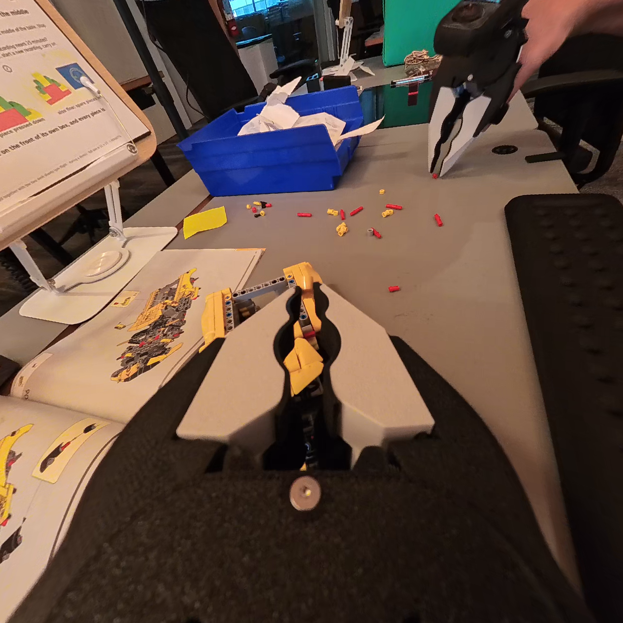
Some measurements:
A string stretched from the surface at <365, 14> to the surface at <589, 362> would measure 180.8 inches.
A string stretched from the surface at <605, 198> to the surface at <184, 316> would measure 18.8 inches.
A string stretched from the surface at <272, 209> to the surface at <607, 483> would measure 18.4 inches.
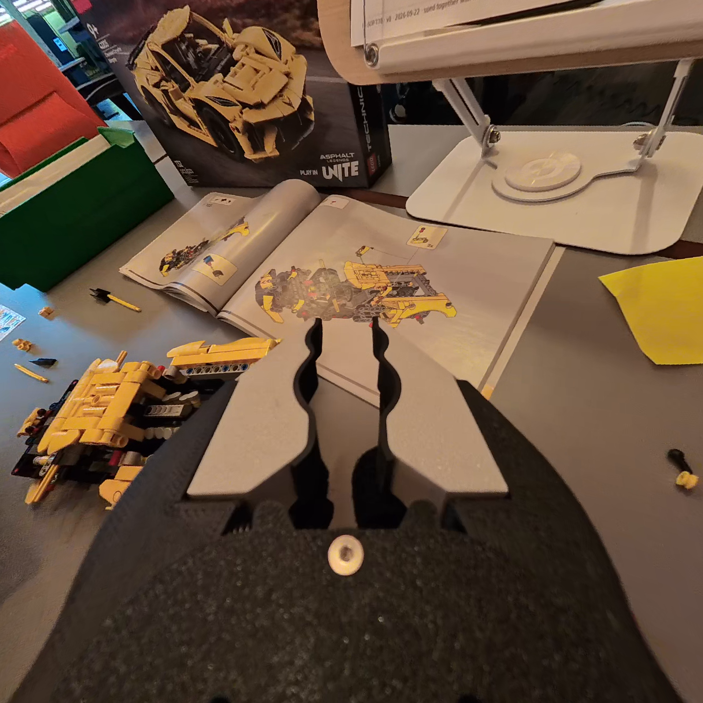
A string stretched from the surface at <606, 58> to the surface at <480, 332> would measure 6.0 inches.
A string stretched from the surface at <190, 67> to the surface at <238, 227> would measure 8.4 inches.
A string stretched from the surface at <148, 103> to the surface at <274, 106> would measure 9.4 inches.
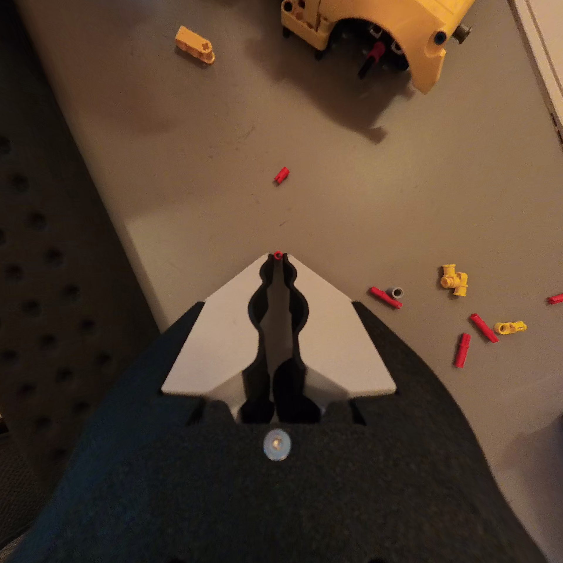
A string stretched from the surface at <316, 530> to the surface at <552, 159> would measure 9.8 inches.
A string stretched from the surface at <377, 356> to the surface at <522, 27> would measure 9.4 inches.
A string stretched from the surface at <100, 252> to the surface at <488, 98> would measure 10.4 inches.
